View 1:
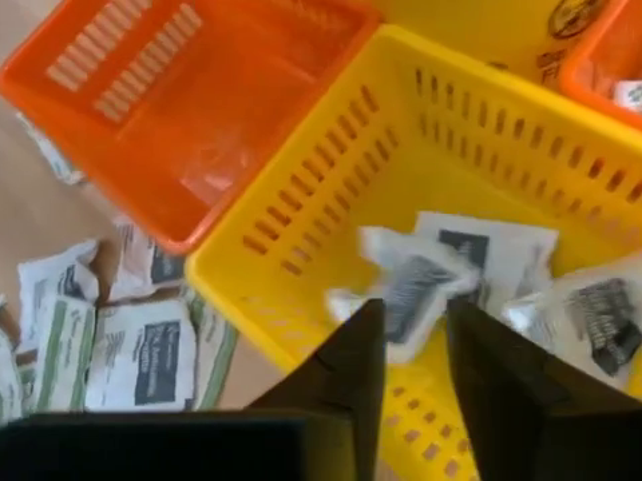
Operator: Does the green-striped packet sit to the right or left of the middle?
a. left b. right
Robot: a
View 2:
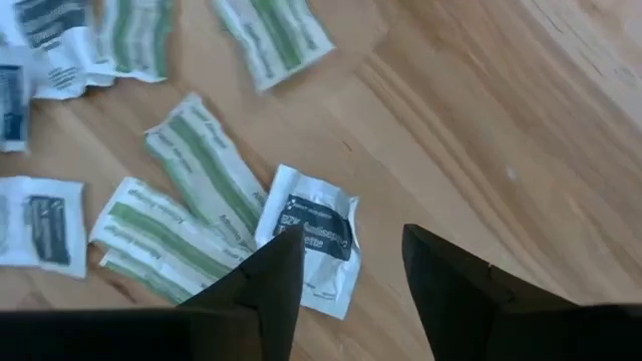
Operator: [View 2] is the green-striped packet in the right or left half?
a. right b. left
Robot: b
